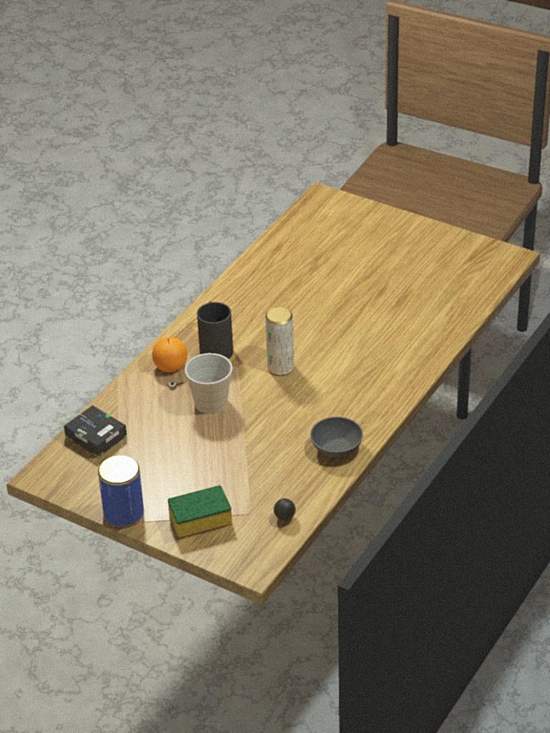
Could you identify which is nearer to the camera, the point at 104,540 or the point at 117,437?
the point at 117,437

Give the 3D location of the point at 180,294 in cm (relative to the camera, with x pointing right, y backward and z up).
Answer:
(-25.4, -473.5, 19.3)

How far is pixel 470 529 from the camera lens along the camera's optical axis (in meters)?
3.35

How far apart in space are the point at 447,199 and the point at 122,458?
4.644ft

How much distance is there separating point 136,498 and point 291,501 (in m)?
0.28

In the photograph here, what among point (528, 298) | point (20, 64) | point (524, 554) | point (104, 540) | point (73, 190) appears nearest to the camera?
point (524, 554)

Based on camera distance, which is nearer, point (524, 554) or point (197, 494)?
point (197, 494)

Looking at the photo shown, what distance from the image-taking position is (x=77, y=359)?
14.889 feet

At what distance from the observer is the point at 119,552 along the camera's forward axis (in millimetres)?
4010

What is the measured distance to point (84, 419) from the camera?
333.9 cm

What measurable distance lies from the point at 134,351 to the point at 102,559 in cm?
73.8

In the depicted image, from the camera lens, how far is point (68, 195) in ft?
16.77

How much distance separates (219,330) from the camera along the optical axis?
11.321 feet

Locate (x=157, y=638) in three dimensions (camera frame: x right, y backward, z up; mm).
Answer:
(-252, -3810, -586)

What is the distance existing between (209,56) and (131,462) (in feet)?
9.25

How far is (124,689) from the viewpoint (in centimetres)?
370.4

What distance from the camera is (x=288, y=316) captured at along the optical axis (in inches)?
133.64
